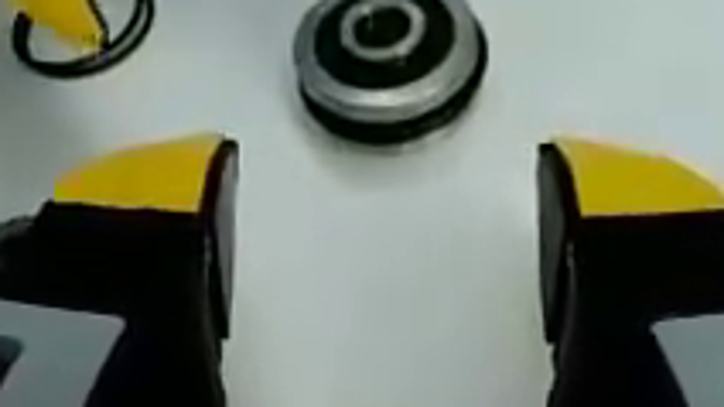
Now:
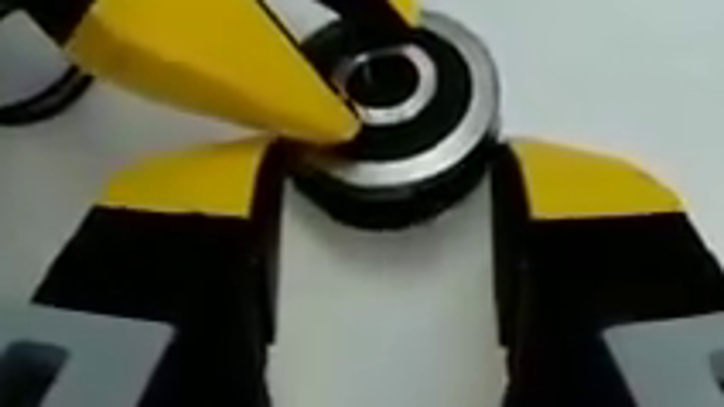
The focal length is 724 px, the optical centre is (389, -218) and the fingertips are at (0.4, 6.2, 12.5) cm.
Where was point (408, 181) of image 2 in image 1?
[399, 105]
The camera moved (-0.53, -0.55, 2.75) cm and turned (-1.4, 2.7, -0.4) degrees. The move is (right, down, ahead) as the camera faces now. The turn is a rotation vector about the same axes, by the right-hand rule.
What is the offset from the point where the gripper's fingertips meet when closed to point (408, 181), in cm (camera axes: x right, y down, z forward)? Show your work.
Same point in image 1: (399, 105)
Lens distortion: too large to triangulate
Estimated depth ≈ 10.4 cm
Right of the camera ≈ 0.3 cm
Down from the camera ≈ 6.4 cm
Offset = (right, down, depth) - fingertips = (0.3, 6.4, 10.4) - (0.4, 6.2, 12.5) = (-0.1, 0.2, -2.1) cm
If I closed now, would that point be between the fingertips? yes
